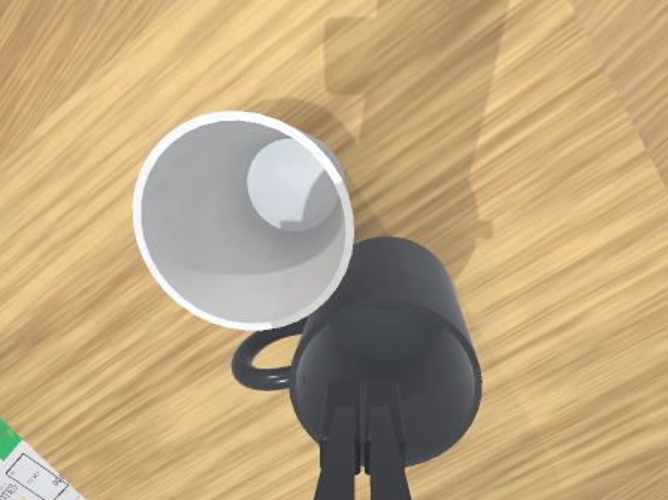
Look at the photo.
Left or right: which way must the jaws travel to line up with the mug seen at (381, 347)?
right
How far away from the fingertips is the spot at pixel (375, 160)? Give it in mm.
171 millimeters
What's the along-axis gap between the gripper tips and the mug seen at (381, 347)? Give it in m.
0.161 meters
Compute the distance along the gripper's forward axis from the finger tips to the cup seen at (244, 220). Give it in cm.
14.6 centimeters
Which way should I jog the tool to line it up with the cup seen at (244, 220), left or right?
left
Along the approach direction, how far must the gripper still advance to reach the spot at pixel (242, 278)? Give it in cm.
9.9 centimeters
